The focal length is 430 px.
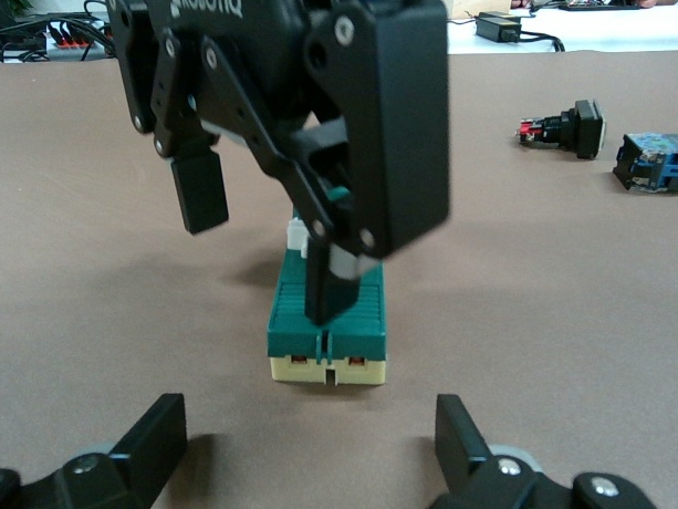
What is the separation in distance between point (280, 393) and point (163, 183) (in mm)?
216

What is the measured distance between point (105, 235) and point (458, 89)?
42.8cm

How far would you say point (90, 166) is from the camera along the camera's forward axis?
344 mm

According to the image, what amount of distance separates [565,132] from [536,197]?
9.6cm

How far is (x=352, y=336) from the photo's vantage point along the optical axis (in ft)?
0.50

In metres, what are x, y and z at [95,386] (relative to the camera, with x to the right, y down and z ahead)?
(-0.097, 0.053, 0.169)

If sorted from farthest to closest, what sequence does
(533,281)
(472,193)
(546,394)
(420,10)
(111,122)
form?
(111,122), (472,193), (533,281), (546,394), (420,10)

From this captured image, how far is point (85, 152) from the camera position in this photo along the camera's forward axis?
371mm

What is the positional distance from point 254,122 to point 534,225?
0.20 metres

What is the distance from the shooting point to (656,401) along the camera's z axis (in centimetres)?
16.0

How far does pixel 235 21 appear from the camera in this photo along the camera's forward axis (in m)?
0.12

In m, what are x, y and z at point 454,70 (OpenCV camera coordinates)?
(0.159, -0.254, 0.592)

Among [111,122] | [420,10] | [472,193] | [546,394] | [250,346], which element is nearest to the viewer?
[420,10]

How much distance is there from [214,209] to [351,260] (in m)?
0.10

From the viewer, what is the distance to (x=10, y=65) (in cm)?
66.4

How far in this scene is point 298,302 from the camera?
0.16 metres

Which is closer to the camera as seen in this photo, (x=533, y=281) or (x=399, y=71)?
(x=399, y=71)

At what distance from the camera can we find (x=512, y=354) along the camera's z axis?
7.06 inches

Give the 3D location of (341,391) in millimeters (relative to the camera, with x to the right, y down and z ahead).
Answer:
(1, 53, 165)

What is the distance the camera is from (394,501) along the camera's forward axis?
13.2 centimetres

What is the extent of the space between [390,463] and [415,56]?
4.83 inches

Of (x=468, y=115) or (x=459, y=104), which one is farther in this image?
(x=459, y=104)

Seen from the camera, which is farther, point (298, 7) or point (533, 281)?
point (533, 281)
